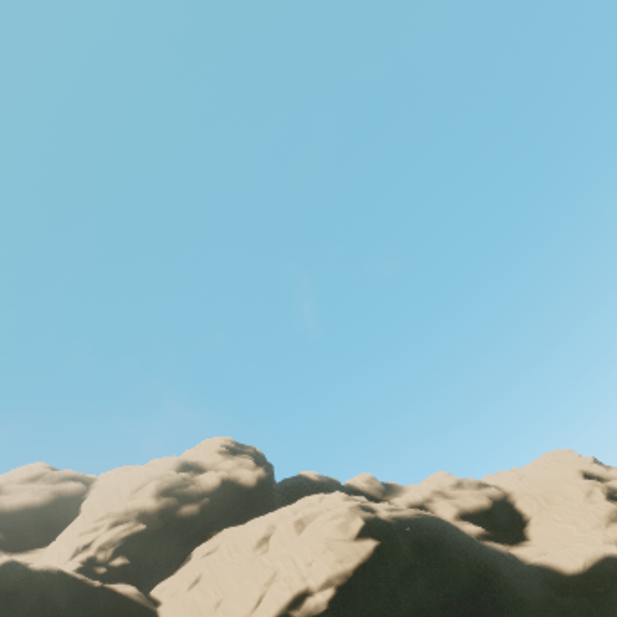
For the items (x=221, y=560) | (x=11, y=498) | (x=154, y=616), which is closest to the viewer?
(x=154, y=616)

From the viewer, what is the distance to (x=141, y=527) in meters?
65.3

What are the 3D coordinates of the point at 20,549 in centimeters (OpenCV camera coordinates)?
(-3525, 3016, 7123)

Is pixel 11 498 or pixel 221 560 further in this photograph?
pixel 11 498

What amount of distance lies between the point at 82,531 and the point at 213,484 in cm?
1692

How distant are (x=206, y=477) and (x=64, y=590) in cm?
2468

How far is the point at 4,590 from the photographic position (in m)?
53.9

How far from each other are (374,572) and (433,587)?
328 inches

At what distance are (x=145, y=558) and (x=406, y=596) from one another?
100 ft

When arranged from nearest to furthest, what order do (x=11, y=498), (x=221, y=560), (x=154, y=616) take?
(x=154, y=616)
(x=221, y=560)
(x=11, y=498)

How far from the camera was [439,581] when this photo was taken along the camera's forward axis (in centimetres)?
5495

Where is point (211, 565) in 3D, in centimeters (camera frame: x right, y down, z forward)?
(-982, 2681, 5780)

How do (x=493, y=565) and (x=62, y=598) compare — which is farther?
(x=493, y=565)

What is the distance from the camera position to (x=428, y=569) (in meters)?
55.1

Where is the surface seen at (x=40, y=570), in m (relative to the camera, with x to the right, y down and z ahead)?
(-25.64, 25.63, 55.23)

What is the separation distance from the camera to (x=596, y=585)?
209ft

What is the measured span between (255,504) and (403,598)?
1195 inches

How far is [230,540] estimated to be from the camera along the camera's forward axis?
60.2m

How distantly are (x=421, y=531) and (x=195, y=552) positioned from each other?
81.5ft

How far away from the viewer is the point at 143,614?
5449 centimetres

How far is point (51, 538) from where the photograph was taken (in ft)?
247

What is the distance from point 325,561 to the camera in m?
50.4
